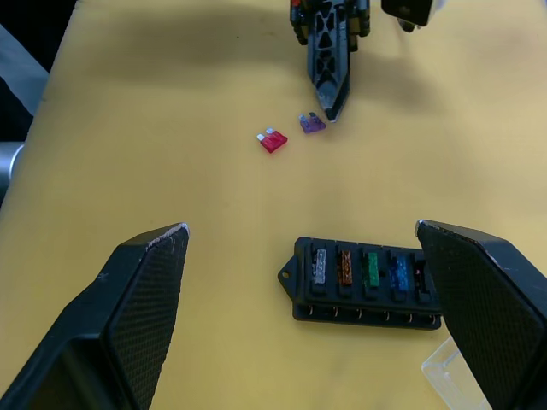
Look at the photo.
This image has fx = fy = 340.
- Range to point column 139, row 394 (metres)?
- 0.067 m
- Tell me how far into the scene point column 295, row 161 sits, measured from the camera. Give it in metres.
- 0.258 m
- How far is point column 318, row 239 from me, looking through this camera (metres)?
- 0.228 m
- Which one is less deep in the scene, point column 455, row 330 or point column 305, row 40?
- Point column 455, row 330
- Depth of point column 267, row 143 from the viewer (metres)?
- 0.255 m
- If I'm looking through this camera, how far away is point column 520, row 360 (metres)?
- 0.062 m
